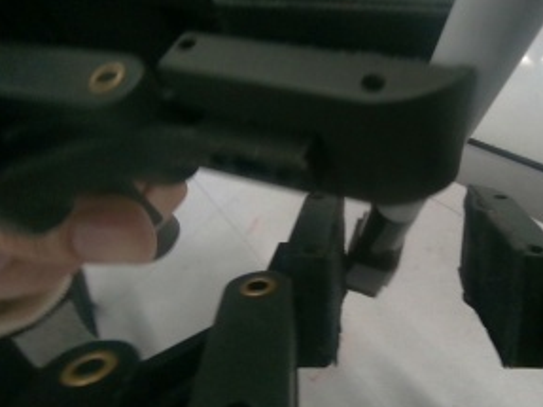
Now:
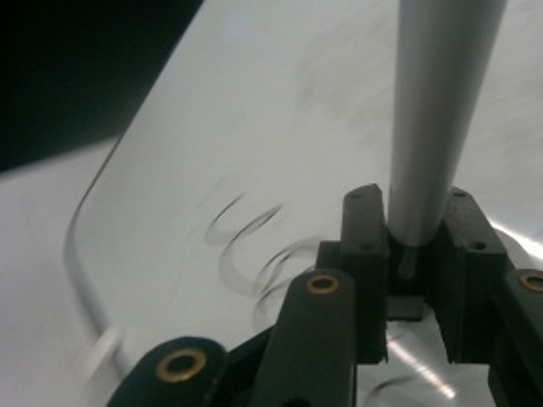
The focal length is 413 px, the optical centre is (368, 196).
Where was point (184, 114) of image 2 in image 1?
out of view
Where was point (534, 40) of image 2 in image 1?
out of view
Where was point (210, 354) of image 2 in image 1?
on the gripper
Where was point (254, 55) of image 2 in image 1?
out of view
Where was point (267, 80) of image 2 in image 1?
out of view
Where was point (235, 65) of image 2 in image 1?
out of view
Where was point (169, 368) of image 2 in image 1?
on the gripper
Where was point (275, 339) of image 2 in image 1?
on the gripper
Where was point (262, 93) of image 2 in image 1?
out of view
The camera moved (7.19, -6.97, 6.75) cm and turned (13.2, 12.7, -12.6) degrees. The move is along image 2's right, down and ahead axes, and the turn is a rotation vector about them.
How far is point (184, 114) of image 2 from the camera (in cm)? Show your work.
In image 1: out of view, so can't triangulate
Depth by eye ~ 22.7 cm
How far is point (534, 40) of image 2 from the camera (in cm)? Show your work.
In image 1: out of view, so can't triangulate
Depth by eye ~ 12.5 cm
